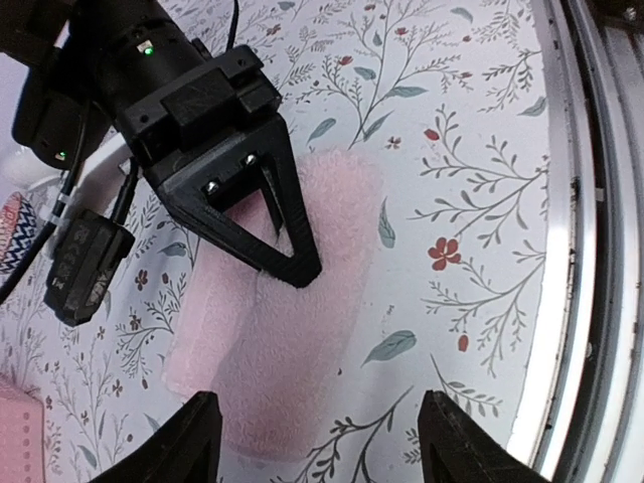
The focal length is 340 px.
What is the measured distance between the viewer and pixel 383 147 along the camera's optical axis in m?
0.215

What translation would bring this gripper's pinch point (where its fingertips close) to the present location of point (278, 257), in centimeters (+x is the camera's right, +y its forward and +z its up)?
(-1.9, 6.7, 4.2)

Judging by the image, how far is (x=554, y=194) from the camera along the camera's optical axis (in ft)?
0.536

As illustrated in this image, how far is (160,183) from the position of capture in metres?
0.133

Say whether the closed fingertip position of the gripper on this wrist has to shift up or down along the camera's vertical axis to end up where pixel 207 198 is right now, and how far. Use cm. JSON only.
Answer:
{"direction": "up", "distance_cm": 6.9}

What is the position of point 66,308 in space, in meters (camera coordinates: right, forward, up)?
(-0.112, 0.122, -0.032)

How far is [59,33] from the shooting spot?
4.46 inches

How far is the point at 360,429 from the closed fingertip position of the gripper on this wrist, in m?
0.085

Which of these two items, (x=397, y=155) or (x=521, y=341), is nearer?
(x=521, y=341)

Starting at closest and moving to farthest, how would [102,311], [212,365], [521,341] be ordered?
[521,341], [212,365], [102,311]

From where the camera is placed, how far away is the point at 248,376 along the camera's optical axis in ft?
0.631

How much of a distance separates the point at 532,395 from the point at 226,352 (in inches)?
7.00

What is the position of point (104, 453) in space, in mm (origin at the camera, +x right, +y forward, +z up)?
(-180, 209, -182)

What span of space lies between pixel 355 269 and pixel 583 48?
0.865 feet

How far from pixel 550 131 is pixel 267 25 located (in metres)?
0.301

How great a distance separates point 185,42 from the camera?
0.147 meters

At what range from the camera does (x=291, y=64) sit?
0.280m

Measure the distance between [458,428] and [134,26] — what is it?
20.8 centimetres

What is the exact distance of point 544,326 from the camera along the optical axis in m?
0.144

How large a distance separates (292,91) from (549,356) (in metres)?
0.261

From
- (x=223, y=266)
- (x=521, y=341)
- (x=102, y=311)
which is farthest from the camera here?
(x=102, y=311)

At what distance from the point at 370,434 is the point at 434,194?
13.8cm

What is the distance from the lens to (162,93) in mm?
114

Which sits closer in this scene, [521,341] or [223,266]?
[521,341]

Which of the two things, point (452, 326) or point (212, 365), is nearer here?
point (452, 326)

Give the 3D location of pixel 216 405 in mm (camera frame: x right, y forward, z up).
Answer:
(-32, 95, -53)

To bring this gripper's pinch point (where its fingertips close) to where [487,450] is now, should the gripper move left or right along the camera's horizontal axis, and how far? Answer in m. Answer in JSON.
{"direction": "right", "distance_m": 0.037}
